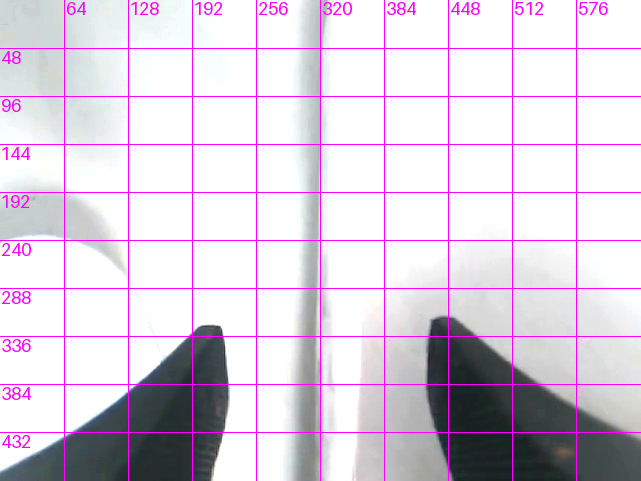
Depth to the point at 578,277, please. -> 17.9 centimeters.
